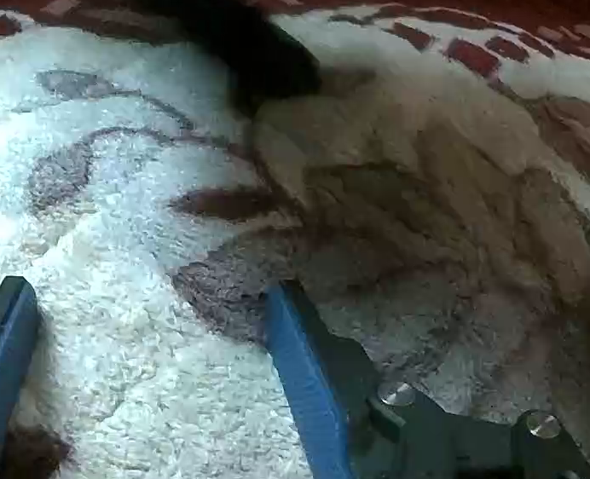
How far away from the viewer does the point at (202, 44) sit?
194 millimetres.
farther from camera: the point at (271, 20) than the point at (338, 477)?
Yes.
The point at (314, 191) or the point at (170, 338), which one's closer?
The point at (170, 338).
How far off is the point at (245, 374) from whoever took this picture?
113 millimetres.
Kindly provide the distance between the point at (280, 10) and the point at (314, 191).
111 millimetres.
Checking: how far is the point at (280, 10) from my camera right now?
217 millimetres.
